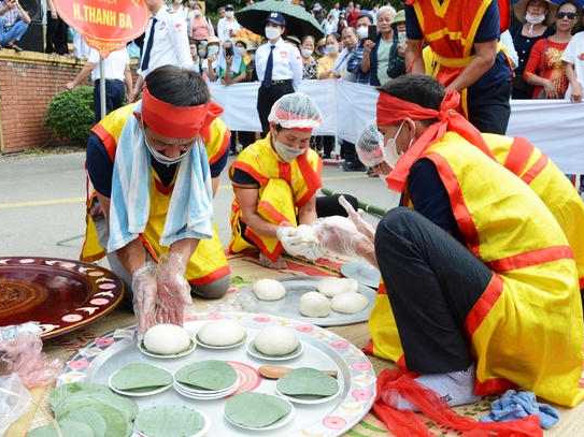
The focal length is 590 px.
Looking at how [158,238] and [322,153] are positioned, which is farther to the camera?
[322,153]

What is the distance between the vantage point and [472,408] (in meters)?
1.90

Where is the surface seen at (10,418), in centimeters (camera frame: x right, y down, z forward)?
(-80, 57, 166)

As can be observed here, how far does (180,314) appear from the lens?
2277 millimetres

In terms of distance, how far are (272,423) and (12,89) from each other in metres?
9.32

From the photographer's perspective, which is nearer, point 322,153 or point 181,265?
point 181,265

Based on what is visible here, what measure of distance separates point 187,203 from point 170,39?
343 centimetres

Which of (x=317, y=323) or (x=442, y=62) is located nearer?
(x=317, y=323)

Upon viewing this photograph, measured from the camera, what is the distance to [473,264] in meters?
1.76

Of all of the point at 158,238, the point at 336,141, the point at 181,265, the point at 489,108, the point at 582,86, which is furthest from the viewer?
the point at 336,141

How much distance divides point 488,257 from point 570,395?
0.52 m

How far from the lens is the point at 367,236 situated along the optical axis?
2.35m

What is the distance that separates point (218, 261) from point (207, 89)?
978 mm

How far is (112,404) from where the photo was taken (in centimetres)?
168

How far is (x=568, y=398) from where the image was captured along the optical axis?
188cm

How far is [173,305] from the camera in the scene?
228 cm

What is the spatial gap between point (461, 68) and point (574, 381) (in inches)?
78.7

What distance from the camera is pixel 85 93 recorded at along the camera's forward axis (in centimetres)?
986

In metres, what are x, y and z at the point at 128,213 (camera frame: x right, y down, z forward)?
(-0.69, -0.02, 2.45)

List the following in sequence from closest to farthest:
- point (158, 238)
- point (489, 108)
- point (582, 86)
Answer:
point (158, 238)
point (489, 108)
point (582, 86)

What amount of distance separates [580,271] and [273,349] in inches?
53.8

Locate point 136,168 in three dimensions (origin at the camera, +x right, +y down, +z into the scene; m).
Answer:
(-0.64, -0.21, 2.41)

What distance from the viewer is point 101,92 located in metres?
4.22
